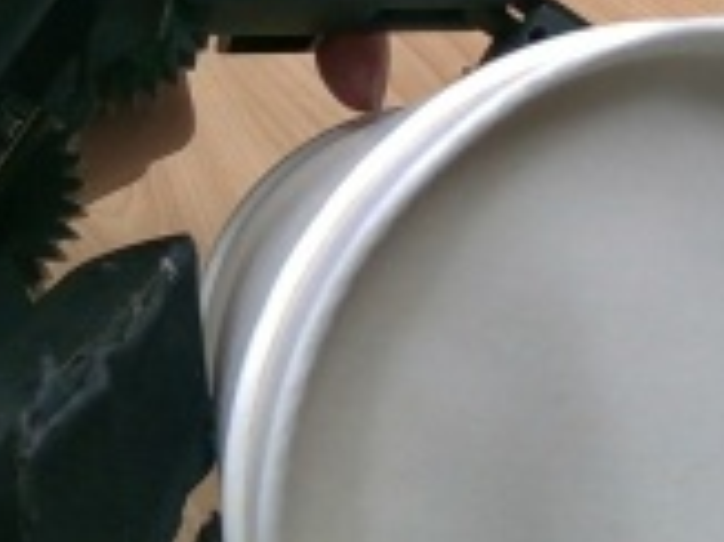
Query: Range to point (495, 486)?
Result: About 2.8 in.
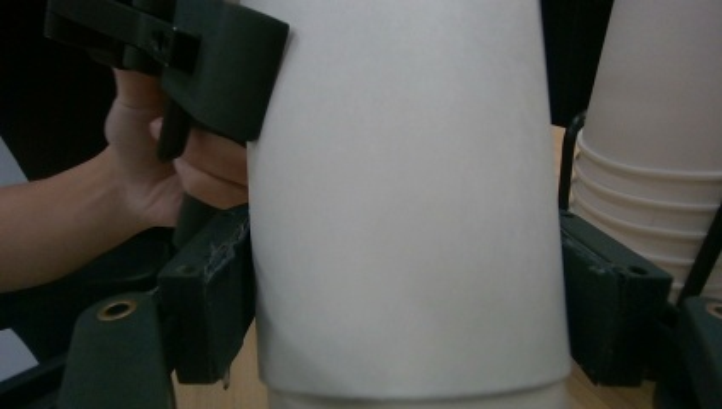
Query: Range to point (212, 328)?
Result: About 2.6 in.
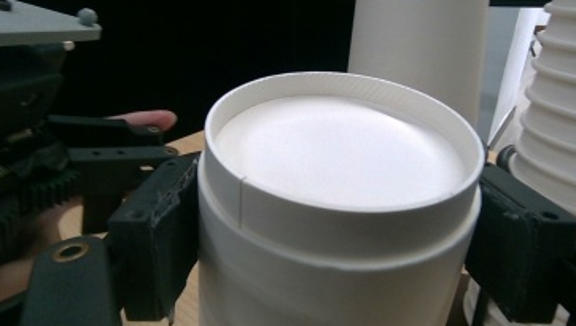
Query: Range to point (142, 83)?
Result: About 42.1 in.
